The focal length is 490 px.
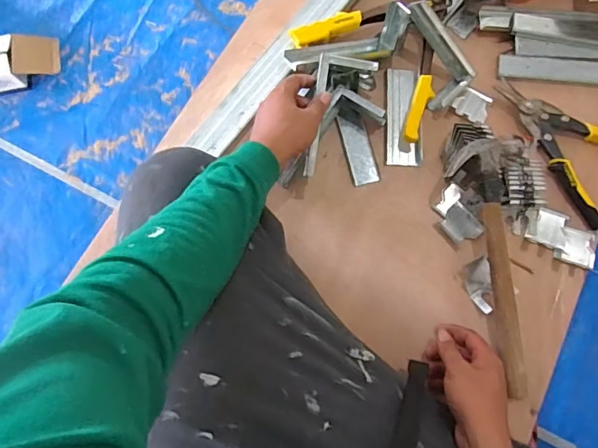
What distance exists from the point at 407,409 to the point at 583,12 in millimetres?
648

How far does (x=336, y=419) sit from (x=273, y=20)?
545 millimetres

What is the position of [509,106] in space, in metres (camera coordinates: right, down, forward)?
(0.304, -0.169, 0.661)

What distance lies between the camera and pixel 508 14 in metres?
0.70

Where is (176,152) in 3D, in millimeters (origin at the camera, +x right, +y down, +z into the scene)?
(-128, -78, 531)

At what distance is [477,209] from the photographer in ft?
2.12

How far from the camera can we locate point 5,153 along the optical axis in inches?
59.61

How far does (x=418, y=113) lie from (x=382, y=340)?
11.92 inches

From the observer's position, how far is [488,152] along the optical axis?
1.935 feet

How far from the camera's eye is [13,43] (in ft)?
4.79

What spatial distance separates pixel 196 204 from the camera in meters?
0.45

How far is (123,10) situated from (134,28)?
3.04 inches

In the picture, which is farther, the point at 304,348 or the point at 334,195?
the point at 334,195

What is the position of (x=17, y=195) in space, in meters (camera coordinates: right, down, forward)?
(-0.805, -0.093, 1.512)

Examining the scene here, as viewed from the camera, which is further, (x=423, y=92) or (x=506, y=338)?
(x=423, y=92)

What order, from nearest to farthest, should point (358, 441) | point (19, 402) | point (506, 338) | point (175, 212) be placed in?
point (19, 402), point (175, 212), point (358, 441), point (506, 338)

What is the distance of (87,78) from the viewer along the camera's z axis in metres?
1.54

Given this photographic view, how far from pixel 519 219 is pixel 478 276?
3.78 inches

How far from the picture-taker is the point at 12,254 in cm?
141.9

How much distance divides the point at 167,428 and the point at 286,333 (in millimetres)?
130

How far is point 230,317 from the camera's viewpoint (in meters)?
0.49

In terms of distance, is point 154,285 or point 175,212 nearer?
point 154,285

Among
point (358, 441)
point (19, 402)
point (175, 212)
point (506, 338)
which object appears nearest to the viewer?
point (19, 402)
